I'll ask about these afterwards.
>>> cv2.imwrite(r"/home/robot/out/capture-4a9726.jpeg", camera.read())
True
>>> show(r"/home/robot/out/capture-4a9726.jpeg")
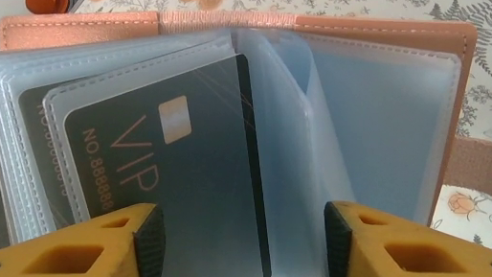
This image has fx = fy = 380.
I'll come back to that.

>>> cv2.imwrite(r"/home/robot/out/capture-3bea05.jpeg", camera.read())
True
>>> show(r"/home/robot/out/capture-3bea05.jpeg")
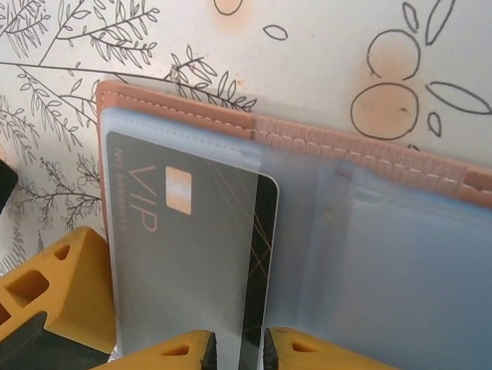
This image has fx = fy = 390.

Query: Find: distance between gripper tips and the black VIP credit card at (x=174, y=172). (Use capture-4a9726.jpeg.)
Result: 0.9 inches.
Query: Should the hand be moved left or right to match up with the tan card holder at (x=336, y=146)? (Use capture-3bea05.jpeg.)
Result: Right.
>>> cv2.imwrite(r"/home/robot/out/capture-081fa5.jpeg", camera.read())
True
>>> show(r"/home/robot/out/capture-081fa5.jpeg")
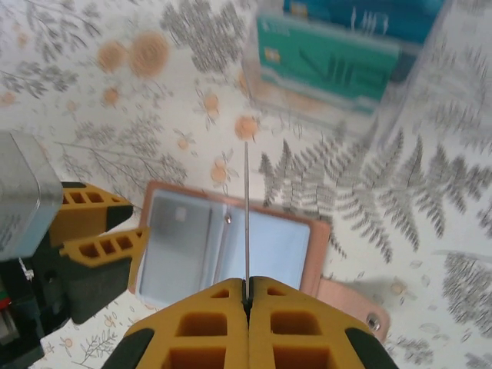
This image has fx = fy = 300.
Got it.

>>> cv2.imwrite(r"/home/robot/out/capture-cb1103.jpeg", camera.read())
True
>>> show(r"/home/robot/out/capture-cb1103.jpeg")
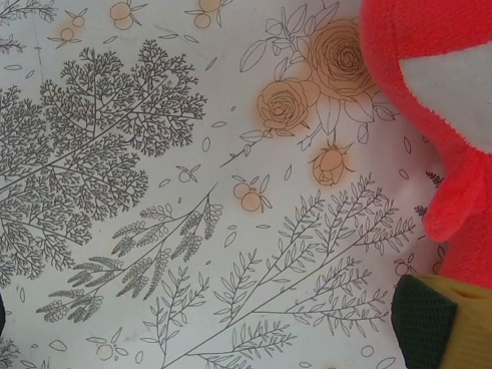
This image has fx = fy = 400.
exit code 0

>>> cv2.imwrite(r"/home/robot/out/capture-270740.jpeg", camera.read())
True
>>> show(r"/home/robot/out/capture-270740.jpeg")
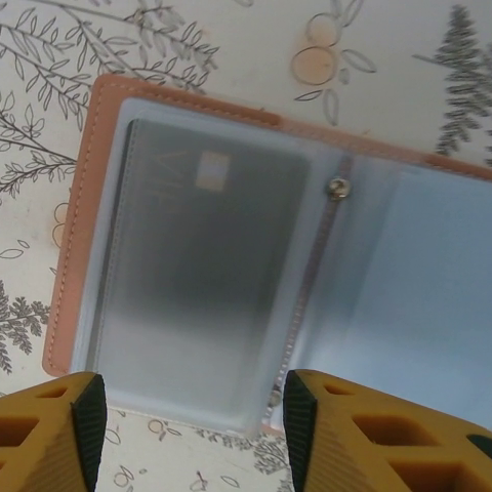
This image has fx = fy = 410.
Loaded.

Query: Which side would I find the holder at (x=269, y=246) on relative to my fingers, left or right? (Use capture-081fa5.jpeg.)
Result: Right.
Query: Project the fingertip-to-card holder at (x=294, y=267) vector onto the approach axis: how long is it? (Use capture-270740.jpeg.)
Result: 1.7 inches.
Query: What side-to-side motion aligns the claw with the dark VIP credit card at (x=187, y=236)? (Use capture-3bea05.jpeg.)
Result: Left: 0.5 inches.
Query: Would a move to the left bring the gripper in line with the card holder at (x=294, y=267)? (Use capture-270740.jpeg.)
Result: No.
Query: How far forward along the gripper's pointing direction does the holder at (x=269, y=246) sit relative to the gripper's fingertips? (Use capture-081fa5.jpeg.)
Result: 4.8 inches.
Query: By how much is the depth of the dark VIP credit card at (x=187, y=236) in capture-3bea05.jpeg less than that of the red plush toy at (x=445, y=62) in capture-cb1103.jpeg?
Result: 1.1 inches.
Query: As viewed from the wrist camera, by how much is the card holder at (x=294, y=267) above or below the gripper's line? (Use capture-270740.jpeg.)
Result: Up: 0.3 inches.
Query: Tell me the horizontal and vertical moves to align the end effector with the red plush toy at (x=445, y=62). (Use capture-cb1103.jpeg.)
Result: Right: 3.3 inches; up: 1.6 inches.
